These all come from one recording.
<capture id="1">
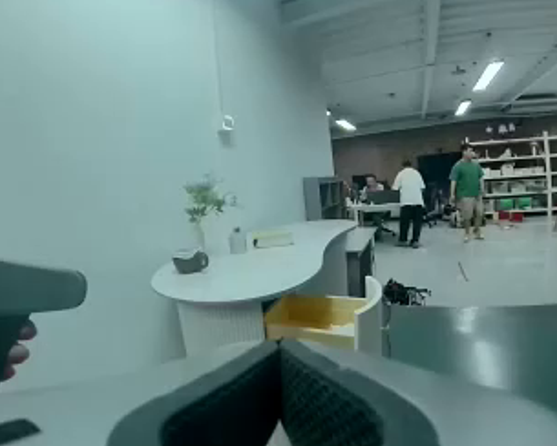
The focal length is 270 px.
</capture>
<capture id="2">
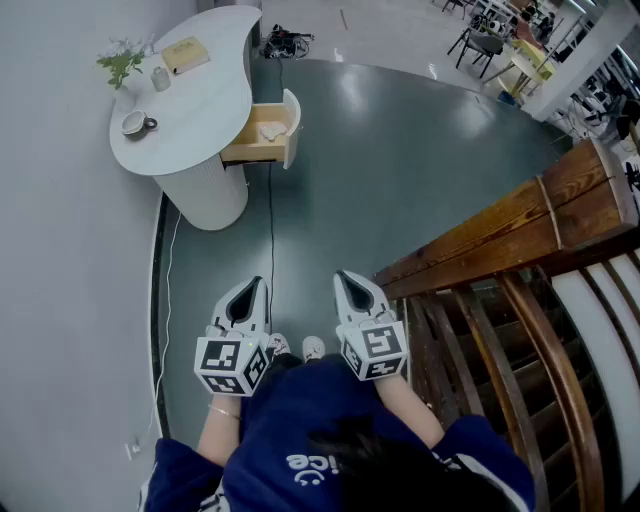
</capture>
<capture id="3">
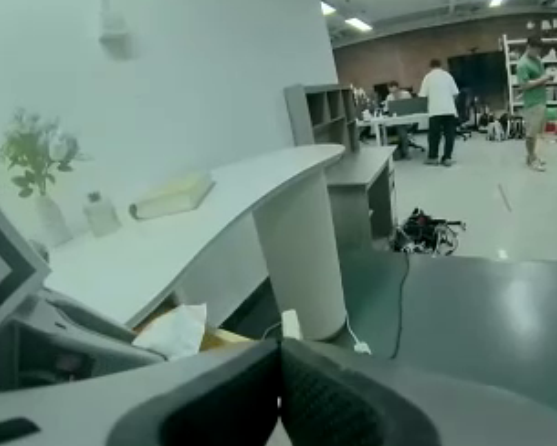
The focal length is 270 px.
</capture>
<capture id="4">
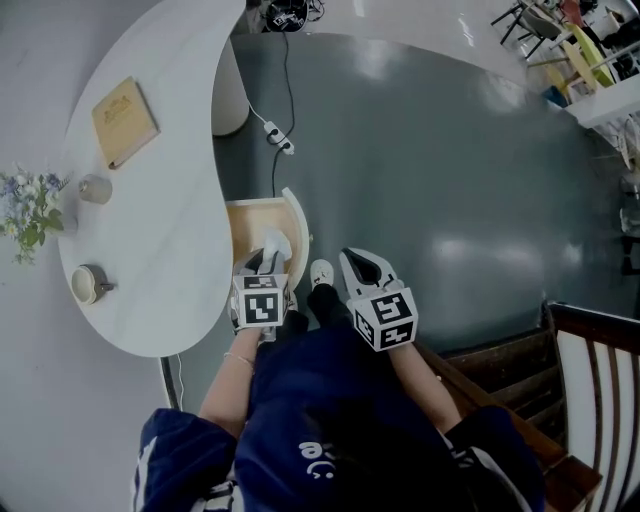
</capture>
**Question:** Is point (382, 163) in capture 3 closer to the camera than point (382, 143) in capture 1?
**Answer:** Yep

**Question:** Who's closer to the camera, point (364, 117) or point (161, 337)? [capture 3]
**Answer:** point (161, 337)

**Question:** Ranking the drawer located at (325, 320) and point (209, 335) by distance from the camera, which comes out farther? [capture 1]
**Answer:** drawer located at (325, 320)

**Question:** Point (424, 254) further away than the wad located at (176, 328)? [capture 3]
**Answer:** Yep

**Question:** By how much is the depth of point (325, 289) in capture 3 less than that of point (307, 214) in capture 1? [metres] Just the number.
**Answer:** 1.26

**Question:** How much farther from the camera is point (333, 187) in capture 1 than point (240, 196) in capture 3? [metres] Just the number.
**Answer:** 2.01

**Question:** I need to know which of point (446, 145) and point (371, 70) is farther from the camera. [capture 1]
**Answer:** point (446, 145)

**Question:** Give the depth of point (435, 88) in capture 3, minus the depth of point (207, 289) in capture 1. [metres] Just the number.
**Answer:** 2.46

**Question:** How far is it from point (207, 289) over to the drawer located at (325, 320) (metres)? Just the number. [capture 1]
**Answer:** 0.43

